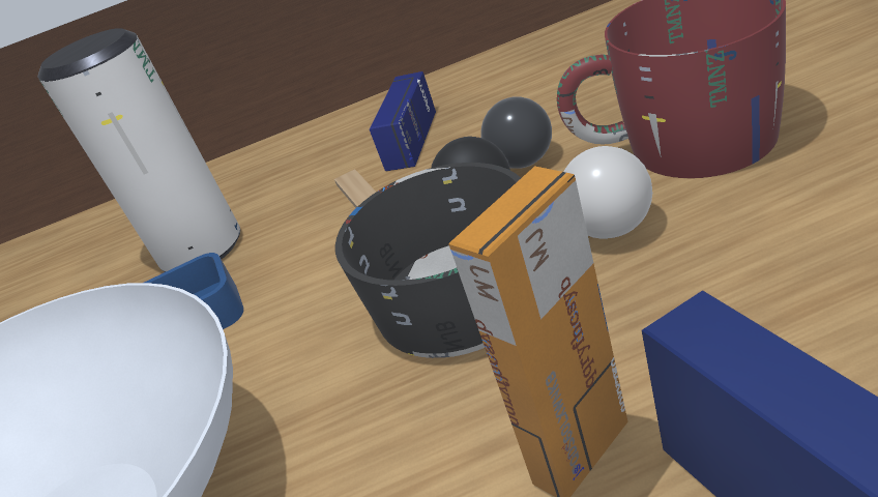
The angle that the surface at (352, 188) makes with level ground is 1°.
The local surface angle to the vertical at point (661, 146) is 6°.
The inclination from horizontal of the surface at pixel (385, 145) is 90°.
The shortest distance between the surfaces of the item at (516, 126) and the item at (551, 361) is 0.170 metres.
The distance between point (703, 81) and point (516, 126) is 0.102 metres.
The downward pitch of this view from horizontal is 34°.
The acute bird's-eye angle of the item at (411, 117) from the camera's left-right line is 79°.
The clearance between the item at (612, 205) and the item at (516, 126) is 0.049 metres.
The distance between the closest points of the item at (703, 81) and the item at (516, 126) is 0.015 metres.
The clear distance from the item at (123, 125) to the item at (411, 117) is 0.096 metres.
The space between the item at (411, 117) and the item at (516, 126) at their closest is 0.052 metres.
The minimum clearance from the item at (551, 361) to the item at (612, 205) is 0.089 metres.
